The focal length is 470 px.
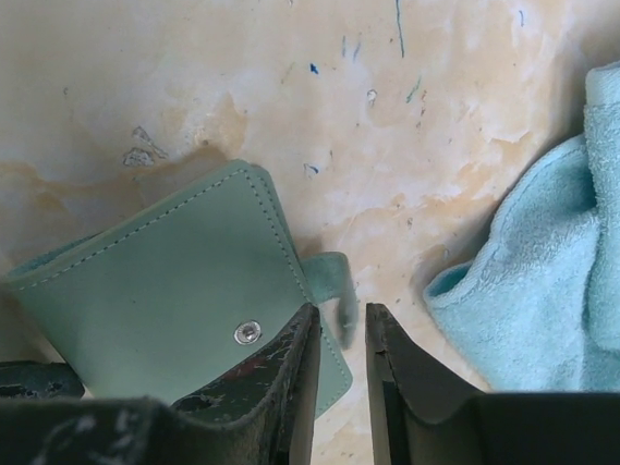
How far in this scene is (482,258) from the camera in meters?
0.20

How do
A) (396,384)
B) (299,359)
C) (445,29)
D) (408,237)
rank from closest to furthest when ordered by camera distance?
(396,384) → (299,359) → (445,29) → (408,237)

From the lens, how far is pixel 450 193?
20.8cm

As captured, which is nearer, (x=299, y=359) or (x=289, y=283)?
(x=299, y=359)

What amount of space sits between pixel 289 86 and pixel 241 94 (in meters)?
0.02

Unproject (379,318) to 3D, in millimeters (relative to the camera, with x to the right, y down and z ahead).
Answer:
(19, 23, 125)

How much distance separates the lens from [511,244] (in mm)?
214

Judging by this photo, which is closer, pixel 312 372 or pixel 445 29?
pixel 312 372

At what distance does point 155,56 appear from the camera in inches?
5.49

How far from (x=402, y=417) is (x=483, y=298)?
0.14 metres

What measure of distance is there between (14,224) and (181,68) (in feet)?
0.21

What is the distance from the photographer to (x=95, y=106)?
0.14m

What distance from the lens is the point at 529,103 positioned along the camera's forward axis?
21.5 centimetres

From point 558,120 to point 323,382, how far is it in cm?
17.3

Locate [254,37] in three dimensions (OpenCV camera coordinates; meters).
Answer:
(-0.017, -0.061, 0.150)

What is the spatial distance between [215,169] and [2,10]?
0.212 ft

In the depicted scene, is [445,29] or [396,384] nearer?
[396,384]

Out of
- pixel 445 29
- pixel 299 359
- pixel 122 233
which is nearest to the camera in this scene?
pixel 299 359

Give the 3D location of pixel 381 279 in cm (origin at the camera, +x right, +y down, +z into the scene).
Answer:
(3.2, 2.0, 20.3)

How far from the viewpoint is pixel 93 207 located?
14.3 cm

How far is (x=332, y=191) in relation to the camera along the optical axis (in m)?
0.18

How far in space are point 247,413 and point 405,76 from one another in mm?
149

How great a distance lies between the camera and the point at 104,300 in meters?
0.14
